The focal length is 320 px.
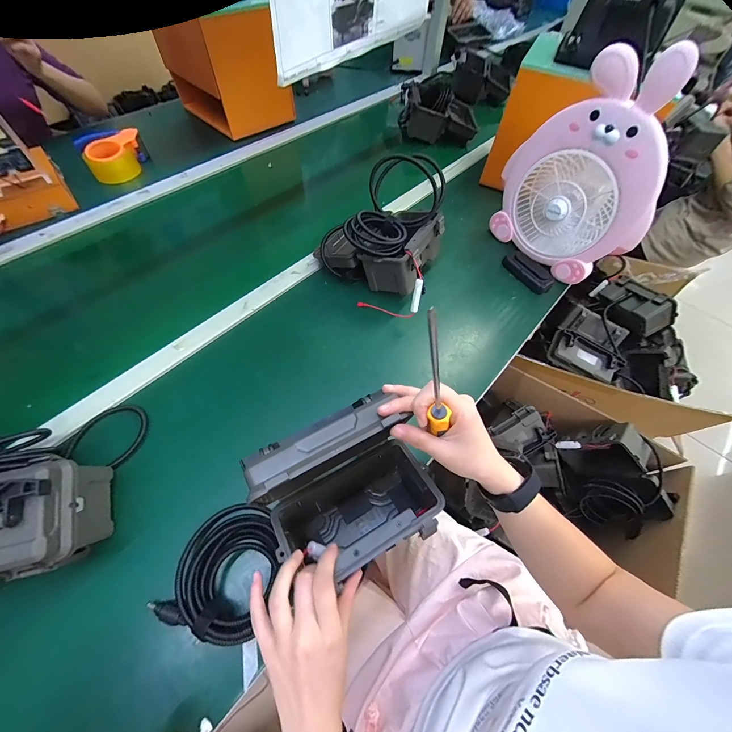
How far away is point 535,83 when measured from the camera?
1.975 ft

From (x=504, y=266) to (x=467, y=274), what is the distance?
0.09 meters

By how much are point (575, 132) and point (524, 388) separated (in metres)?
0.56

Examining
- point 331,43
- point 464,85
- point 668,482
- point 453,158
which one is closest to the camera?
point 331,43

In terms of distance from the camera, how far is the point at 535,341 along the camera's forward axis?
850 mm

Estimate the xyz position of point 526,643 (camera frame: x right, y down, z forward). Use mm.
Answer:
(205, 353, 404)

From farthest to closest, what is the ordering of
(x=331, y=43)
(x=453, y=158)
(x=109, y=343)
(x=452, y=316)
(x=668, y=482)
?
(x=453, y=158) > (x=109, y=343) > (x=668, y=482) > (x=452, y=316) > (x=331, y=43)

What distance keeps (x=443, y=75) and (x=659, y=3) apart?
883 mm

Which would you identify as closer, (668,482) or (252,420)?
(252,420)

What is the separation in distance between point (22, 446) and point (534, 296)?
833mm

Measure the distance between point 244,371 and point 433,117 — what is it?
868mm

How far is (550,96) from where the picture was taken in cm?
57.6

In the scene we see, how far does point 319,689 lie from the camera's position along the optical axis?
0.27 m

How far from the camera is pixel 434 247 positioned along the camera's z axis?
62.8 centimetres

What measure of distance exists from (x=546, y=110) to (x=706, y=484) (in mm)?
1346

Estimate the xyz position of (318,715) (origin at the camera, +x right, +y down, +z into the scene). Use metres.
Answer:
(-0.040, 0.296, 0.269)

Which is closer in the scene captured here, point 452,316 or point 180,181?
point 452,316

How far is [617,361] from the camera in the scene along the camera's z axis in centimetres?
79.8

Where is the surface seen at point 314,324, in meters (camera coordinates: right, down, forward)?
(-0.093, -0.075, 0.578)

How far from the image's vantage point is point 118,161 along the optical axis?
0.75 m

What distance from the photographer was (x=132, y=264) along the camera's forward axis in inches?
35.93

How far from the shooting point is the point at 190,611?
33.6 centimetres

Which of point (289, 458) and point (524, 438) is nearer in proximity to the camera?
point (289, 458)
